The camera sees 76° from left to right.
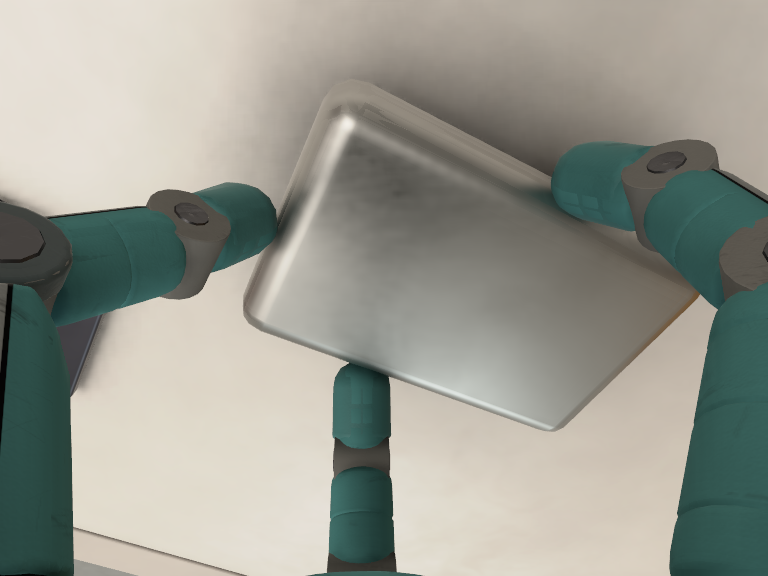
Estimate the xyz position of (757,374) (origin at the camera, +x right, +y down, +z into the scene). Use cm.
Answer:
(5.2, 1.2, 6.9)

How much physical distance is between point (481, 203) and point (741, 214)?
0.064 meters

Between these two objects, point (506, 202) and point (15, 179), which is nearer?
point (506, 202)

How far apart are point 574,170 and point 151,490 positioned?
12.20 inches

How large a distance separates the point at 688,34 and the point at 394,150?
11.5 centimetres

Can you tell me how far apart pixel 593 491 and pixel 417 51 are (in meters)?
0.281

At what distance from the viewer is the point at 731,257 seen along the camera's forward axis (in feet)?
0.282

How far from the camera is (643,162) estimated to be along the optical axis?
0.393ft

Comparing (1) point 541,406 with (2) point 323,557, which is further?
(2) point 323,557

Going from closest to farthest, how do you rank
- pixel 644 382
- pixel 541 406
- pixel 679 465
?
pixel 541 406 → pixel 644 382 → pixel 679 465

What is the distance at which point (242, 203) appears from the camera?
134mm

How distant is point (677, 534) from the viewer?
65mm

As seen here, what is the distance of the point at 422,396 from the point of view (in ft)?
0.868

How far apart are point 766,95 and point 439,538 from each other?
1.017 feet

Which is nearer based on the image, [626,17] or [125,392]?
[626,17]

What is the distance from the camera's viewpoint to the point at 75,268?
92mm

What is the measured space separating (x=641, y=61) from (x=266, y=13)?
12.9 cm

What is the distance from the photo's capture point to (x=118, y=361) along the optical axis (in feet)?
0.821

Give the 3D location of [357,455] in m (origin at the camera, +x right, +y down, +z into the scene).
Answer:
(-0.009, 0.059, 0.175)

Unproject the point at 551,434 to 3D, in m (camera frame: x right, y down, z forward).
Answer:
(0.095, 0.083, 0.282)

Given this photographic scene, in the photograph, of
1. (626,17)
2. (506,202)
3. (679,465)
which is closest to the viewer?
(506,202)

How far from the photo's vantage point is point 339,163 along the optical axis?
136 millimetres

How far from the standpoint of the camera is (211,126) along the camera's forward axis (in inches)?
7.24
